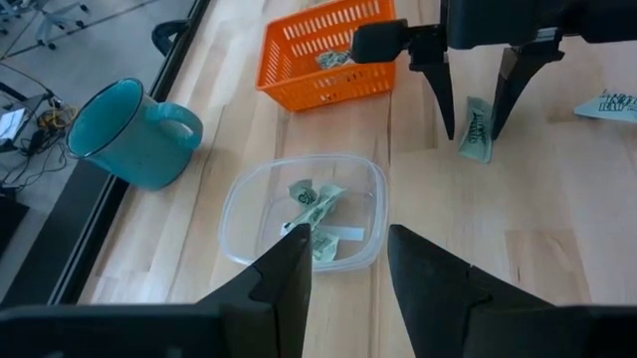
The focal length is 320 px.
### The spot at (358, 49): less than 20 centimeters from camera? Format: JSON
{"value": false}

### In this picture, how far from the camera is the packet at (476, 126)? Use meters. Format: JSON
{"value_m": 0.286}

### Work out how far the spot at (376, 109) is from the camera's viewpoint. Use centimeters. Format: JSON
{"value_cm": 34.3}

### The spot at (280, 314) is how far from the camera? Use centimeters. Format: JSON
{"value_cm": 6.1}

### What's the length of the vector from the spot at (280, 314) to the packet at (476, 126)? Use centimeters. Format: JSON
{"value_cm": 27.8}

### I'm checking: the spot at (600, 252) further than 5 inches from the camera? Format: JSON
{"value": true}

